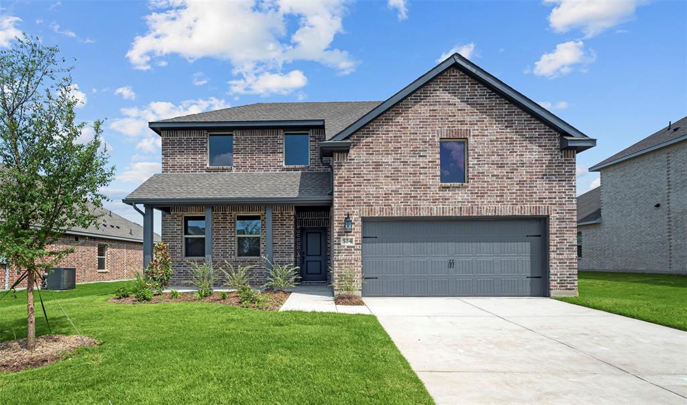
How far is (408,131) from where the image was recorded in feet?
38.8

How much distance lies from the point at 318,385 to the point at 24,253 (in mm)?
4726

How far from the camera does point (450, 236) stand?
39.1 feet

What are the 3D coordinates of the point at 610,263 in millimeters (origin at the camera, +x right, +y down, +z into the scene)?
(16505, 3790, 25359)

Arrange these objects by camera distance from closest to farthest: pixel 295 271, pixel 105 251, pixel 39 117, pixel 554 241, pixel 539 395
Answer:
pixel 539 395 → pixel 39 117 → pixel 554 241 → pixel 295 271 → pixel 105 251

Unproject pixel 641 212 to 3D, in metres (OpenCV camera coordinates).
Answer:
(16.70, 0.58, 23.00)

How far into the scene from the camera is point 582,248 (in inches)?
1123

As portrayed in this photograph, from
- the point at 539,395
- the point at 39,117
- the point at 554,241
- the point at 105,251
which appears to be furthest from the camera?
the point at 105,251

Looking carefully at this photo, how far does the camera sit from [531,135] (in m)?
11.8

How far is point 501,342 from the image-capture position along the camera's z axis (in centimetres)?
667

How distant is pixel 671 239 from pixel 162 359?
80.4 feet

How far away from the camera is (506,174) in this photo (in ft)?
38.6

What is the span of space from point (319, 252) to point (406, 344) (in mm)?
9505

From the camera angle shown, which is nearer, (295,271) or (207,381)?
(207,381)

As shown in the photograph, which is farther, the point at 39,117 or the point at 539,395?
the point at 39,117

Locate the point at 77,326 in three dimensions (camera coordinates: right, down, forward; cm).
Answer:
(-504, 234, 778)

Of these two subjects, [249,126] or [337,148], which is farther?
[249,126]

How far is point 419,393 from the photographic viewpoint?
14.3 feet

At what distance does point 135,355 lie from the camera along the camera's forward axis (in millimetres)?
5785

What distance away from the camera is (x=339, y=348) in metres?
6.05

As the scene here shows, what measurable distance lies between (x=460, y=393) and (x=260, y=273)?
11161 mm

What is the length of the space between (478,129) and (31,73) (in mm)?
10320

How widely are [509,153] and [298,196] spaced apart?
6.46m
